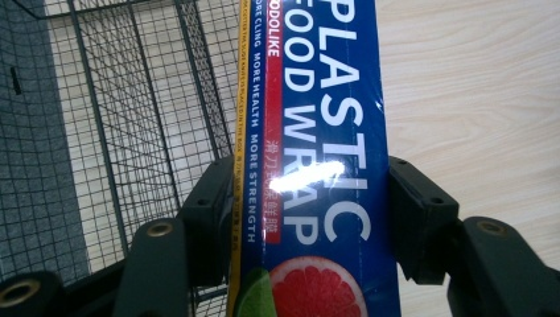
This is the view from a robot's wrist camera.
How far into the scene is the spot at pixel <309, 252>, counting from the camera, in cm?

7.7 cm

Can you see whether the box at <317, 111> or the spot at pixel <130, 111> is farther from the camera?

The spot at pixel <130, 111>

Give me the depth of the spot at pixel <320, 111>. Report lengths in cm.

8.7 cm

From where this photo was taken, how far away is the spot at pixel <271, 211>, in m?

0.078 m

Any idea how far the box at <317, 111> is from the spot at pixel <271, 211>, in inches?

1.3 in

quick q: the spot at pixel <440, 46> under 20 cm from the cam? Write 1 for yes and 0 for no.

0

